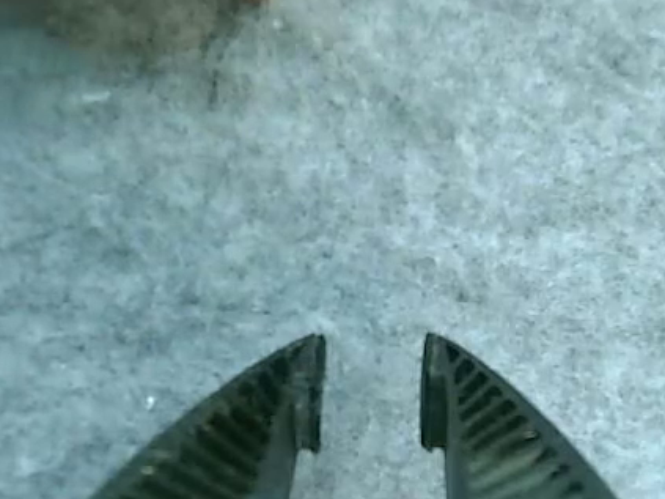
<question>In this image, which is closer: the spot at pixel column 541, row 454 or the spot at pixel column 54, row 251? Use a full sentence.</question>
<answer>Comparing how far the spot at pixel column 541, row 454 and the spot at pixel column 54, row 251 are from the camera, the nearer is the spot at pixel column 541, row 454.</answer>
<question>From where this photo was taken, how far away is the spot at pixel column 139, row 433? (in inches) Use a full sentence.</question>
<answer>Relative to the camera, the spot at pixel column 139, row 433 sits at a depth of 5.2 inches.</answer>
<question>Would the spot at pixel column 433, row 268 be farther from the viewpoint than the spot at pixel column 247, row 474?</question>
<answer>yes</answer>
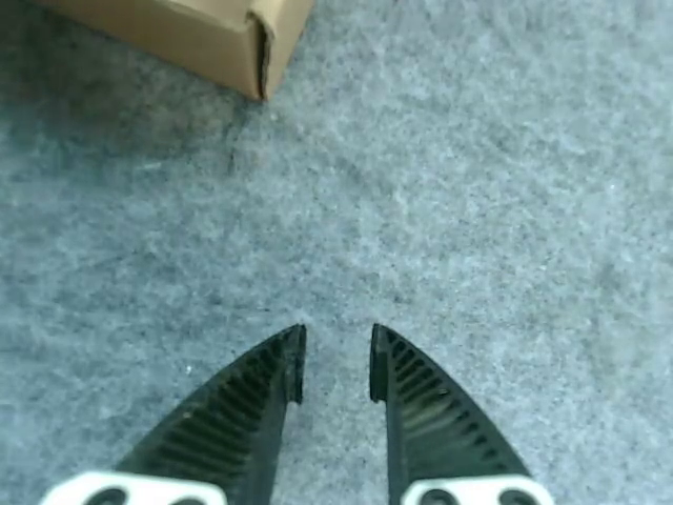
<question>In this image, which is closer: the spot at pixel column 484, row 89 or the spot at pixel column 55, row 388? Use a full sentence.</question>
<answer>Comparing how far the spot at pixel column 484, row 89 and the spot at pixel column 55, row 388 are from the camera, the nearer is the spot at pixel column 55, row 388.</answer>
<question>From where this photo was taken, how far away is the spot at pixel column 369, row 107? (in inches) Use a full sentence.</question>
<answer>Relative to the camera, the spot at pixel column 369, row 107 sits at a depth of 5.6 inches.</answer>
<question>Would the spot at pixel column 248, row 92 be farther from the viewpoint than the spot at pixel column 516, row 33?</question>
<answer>no</answer>
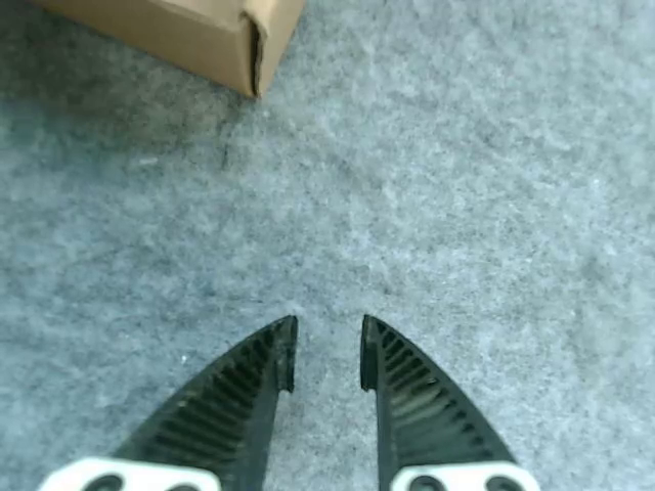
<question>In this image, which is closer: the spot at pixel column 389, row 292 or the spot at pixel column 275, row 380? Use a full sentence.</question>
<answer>Comparing how far the spot at pixel column 389, row 292 and the spot at pixel column 275, row 380 are from the camera, the nearer is the spot at pixel column 275, row 380.</answer>
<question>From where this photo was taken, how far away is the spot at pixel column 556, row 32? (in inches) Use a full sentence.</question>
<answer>Relative to the camera, the spot at pixel column 556, row 32 sits at a depth of 6.1 inches.</answer>
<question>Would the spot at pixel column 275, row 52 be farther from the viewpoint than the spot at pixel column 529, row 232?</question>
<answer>no</answer>
